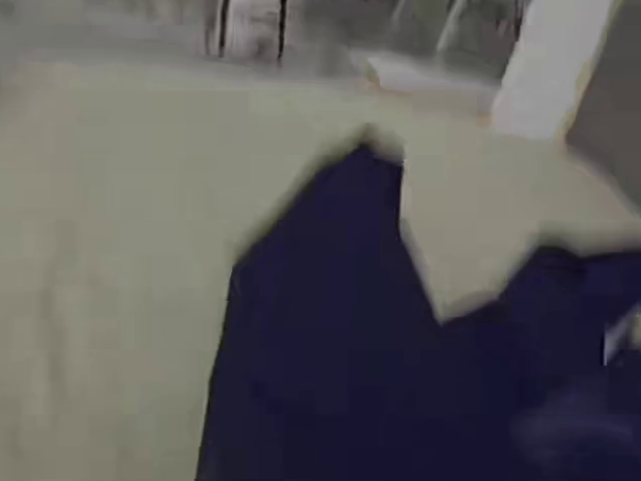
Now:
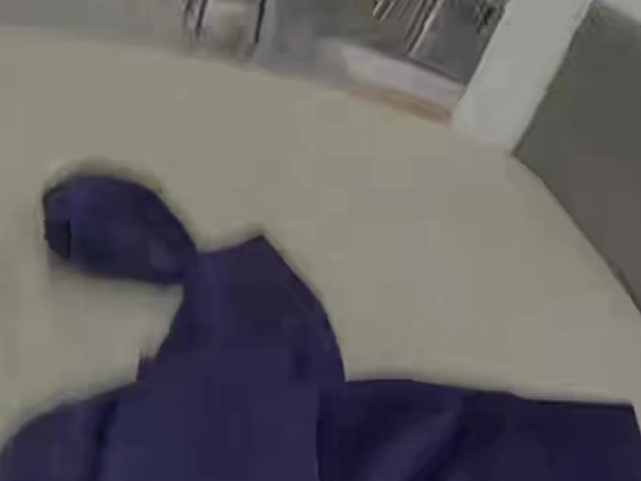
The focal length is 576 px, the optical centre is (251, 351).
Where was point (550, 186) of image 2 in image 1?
[607, 171]
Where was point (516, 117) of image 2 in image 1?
[561, 106]
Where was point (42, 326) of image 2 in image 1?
[89, 353]
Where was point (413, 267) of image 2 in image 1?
[480, 261]
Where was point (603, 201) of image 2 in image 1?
out of view
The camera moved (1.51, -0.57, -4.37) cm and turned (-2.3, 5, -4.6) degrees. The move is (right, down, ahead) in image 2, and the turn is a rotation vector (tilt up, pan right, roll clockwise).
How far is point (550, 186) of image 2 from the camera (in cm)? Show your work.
Same point in image 1: (607, 171)
Lens distortion: too large to triangulate
Depth ≈ 103.5 cm
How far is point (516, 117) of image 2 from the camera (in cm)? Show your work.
Same point in image 1: (561, 106)
Lens distortion: too large to triangulate
Depth ≈ 131.7 cm
